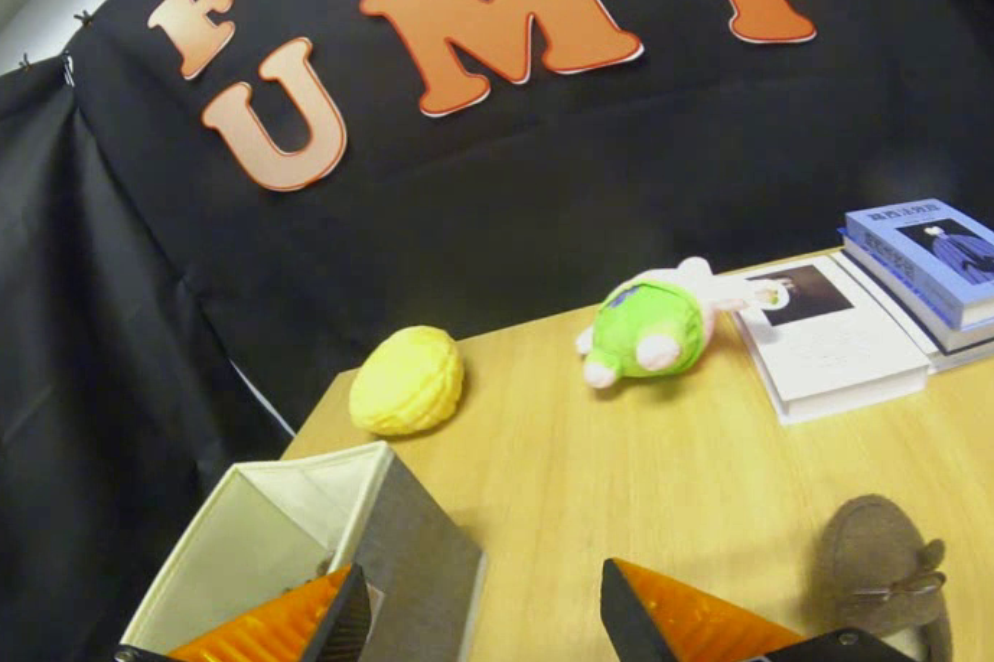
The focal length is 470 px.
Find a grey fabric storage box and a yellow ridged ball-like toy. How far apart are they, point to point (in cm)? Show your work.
Grey fabric storage box: at (394, 587), depth ~ 27.6 cm
Yellow ridged ball-like toy: at (406, 381), depth ~ 57.4 cm
Difference in the image plane ~ 15.4 cm
Depth difference = 57.4 - 27.6 = 29.8 cm
Straight-line distance = sqrt(difference in the image plane**2 + depth difference**2) = sqrt(15.4**2 + 29.8**2) = 33.5 cm
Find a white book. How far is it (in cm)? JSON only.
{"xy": [831, 342], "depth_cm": 37.8}
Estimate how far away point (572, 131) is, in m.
0.614
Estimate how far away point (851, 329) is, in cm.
37.5
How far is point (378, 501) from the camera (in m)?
0.293
